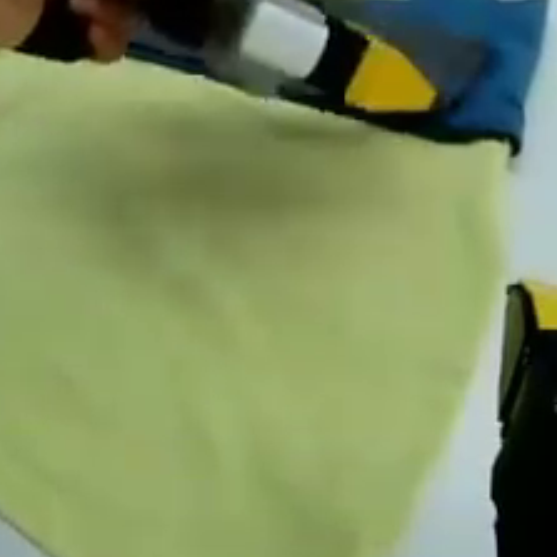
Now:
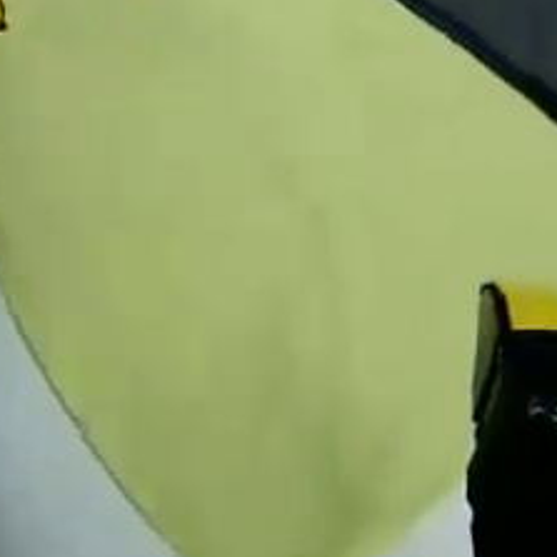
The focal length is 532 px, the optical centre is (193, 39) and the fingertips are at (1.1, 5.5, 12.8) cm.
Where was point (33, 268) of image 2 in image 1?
out of view
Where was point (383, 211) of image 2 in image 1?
[252, 266]
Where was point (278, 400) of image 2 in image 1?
[209, 467]
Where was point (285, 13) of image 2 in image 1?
[115, 121]
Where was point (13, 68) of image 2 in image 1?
out of view
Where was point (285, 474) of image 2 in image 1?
[245, 531]
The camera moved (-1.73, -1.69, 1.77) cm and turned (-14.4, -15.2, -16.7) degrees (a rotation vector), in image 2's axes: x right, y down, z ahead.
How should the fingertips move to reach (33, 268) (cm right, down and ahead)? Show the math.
Match in image 1: out of view, so can't triangulate
Depth ≈ 18.6 cm
Right of the camera ≈ -6.2 cm
Down from the camera ≈ 8.9 cm
From the fingertips = (right, down, depth) − fingertips = (-6.2, 8.9, 18.6) − (1.1, 5.5, 12.8) = (-7.3, 3.4, 5.8) cm
Between the fingers? no
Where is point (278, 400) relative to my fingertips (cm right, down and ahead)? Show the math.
Match in image 1: (209, 467)
Lens distortion: too large to triangulate
Depth ≈ 14.4 cm
Right of the camera ≈ 2.8 cm
Down from the camera ≈ 11.9 cm
From the fingertips = (right, down, depth) − fingertips = (2.8, 11.9, 14.4) − (1.1, 5.5, 12.8) = (1.7, 6.4, 1.6) cm
Between the fingers? no
